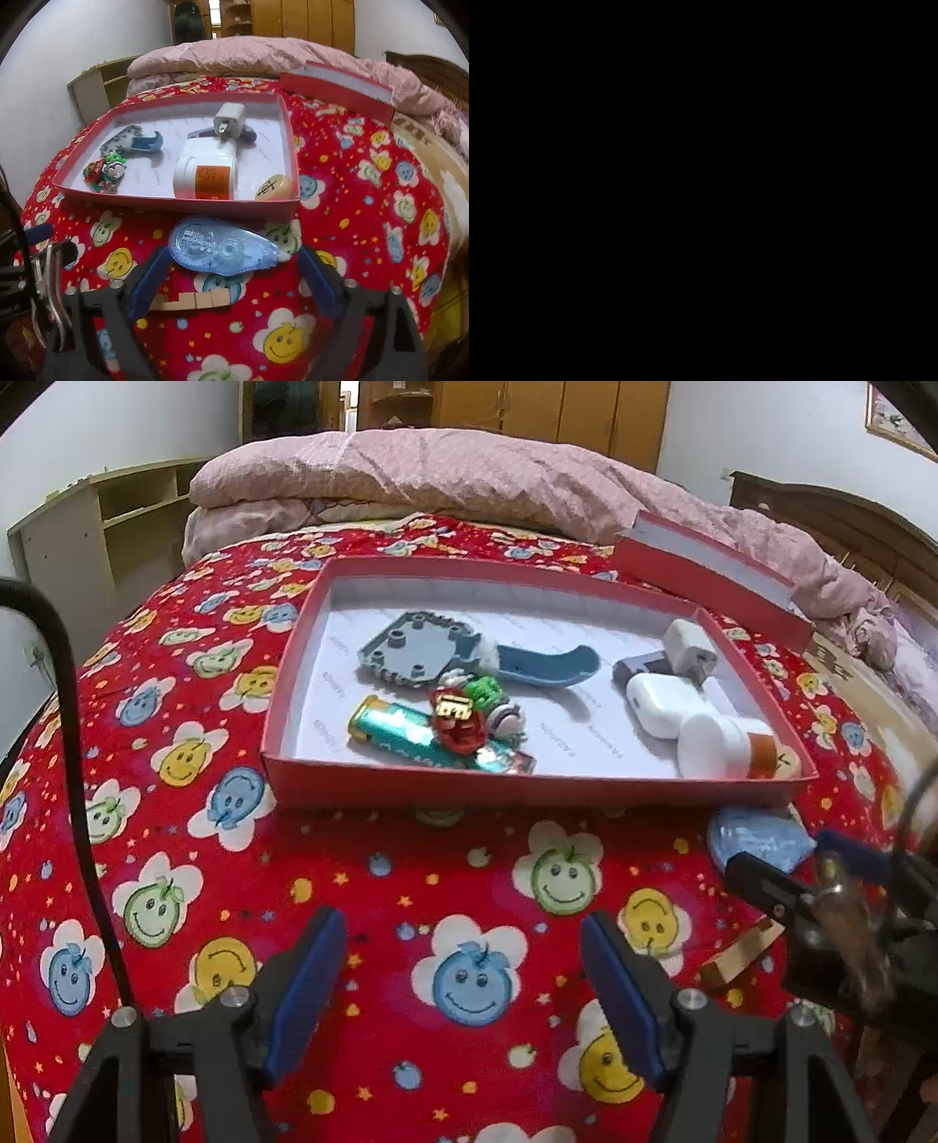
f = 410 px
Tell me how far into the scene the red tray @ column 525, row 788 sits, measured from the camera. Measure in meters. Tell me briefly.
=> 0.148 meters or so.
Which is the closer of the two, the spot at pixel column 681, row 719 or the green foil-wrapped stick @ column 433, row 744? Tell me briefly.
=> Going with the green foil-wrapped stick @ column 433, row 744.
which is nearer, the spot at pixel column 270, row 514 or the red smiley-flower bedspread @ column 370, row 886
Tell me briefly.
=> the red smiley-flower bedspread @ column 370, row 886
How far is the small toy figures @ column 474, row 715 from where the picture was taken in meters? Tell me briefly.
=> About 0.168 meters.
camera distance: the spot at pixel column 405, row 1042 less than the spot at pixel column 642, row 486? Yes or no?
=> yes
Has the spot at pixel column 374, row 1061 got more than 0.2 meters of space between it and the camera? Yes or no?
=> no
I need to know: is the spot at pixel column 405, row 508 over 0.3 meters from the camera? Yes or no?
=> yes
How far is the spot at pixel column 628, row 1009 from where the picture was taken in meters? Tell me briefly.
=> 0.074 meters from the camera.
